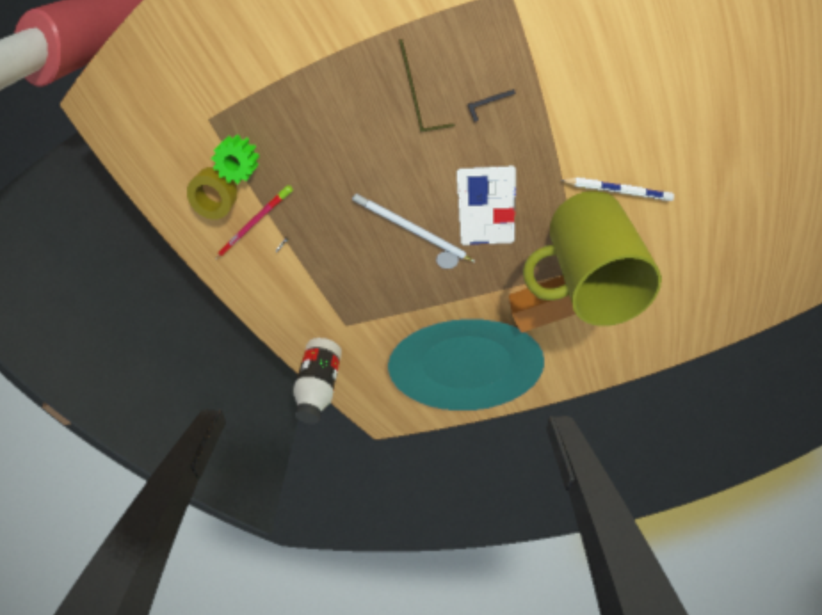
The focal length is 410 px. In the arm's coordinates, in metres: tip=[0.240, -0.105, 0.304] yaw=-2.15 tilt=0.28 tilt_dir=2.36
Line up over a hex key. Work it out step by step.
Hex key: at (415, 95)
Spot straight below the gripper: (420, 113)
Offset right in the picture ~ -0.004 m
Offset up in the picture ~ 0.018 m
Picture right, in the arm's axes = (cos(yaw), sin(yaw)) = (cos(-2.15), sin(-2.15)) = (-0.547, -0.837)
Picture up, in the arm's axes = (-sin(yaw), cos(yaw)) = (0.837, -0.547)
Move = offset right * picture right + offset up * picture up = -0.004 * (-0.547, -0.837) + 0.018 * (0.837, -0.547) = (0.017, -0.006) m
Target = tip + move = (0.240, -0.105) + (0.017, -0.006) = (0.257, -0.111) m
Length of the move = sqrt(0.017**2 + (-0.006)**2) = 0.018 m
Lined up to begin with (within 0.02 m)? 0.018 < 0.02, so yes
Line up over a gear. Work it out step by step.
Gear: at (230, 164)
Spot straight below the gripper: (420, 113)
Offset right in the picture ~ -0.183 m
Offset up in the picture ~ -0.043 m
Picture right, in the arm's axes = (cos(yaw), sin(yaw)) = (cos(-2.15), sin(-2.15)) = (-0.547, -0.837)
Picture up, in the arm's axes = (-sin(yaw), cos(yaw)) = (0.837, -0.547)
Move = offset right * picture right + offset up * picture up = -0.183 * (-0.547, -0.837) + (-0.043) * (0.837, -0.547) = (0.064, 0.177) m
Target = tip + move = (0.240, -0.105) + (0.064, 0.177) = (0.304, 0.072) m
Length of the move = sqrt(0.064**2 + 0.177**2) = 0.188 m
Lined up to begin with (within 0.02 m)? 0.188 >= 0.02, so no
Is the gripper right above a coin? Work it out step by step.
Coin: at (447, 260)
Spot straight below the gripper: (420, 113)
Offset right in the picture ~ 0.031 m
Offset up in the picture ~ -0.159 m
Picture right, in the arm's axes = (cos(yaw), sin(yaw)) = (cos(-2.15), sin(-2.15)) = (-0.547, -0.837)
Picture up, in the arm's axes = (-sin(yaw), cos(yaw)) = (0.837, -0.547)
Move = offset right * picture right + offset up * picture up = 0.031 * (-0.547, -0.837) + (-0.159) * (0.837, -0.547) = (-0.150, 0.061) m
Target = tip + move = (0.240, -0.105) + (-0.150, 0.061) = (0.090, -0.044) m
Length of the move = sqrt((-0.150)**2 + 0.061**2) = 0.162 m
Lined up (within 0.02 m)? 0.162 >= 0.02, so no
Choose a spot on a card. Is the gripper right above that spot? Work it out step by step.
Card: at (486, 205)
Spot straight below the gripper: (420, 113)
Offset right in the picture ~ 0.065 m
Offset up in the picture ~ -0.089 m
Picture right, in the arm's axes = (cos(yaw), sin(yaw)) = (cos(-2.15), sin(-2.15)) = (-0.547, -0.837)
Picture up, in the arm's axes = (-sin(yaw), cos(yaw)) = (0.837, -0.547)
Move = offset right * picture right + offset up * picture up = 0.065 * (-0.547, -0.837) + (-0.089) * (0.837, -0.547) = (-0.110, -0.006) m
Target = tip + move = (0.240, -0.105) + (-0.110, -0.006) = (0.130, -0.111) m
Length of the move = sqrt((-0.110)**2 + (-0.006)**2) = 0.110 m
Lined up (within 0.02 m)? 0.110 >= 0.02, so no
